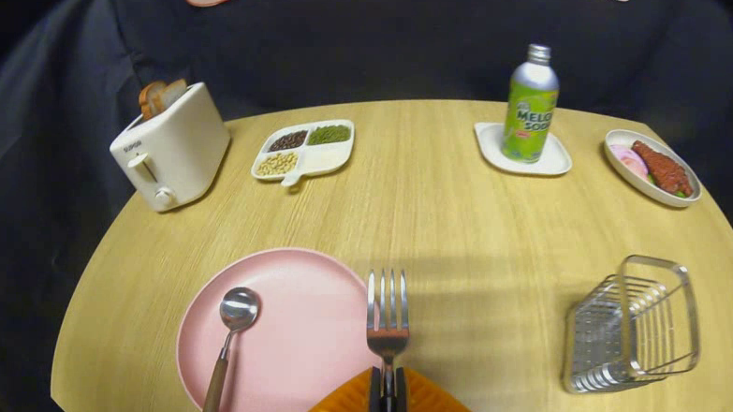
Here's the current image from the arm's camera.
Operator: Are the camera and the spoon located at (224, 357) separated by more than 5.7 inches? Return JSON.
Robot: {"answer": true}
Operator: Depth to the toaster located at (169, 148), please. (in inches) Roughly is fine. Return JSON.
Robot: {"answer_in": 14}
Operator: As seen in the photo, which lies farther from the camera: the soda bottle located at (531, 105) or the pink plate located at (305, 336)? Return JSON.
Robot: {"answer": "soda bottle"}
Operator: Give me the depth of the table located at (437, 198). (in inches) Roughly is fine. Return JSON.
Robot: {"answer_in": 14}
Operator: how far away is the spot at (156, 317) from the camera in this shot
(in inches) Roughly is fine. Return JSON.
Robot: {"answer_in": 11}
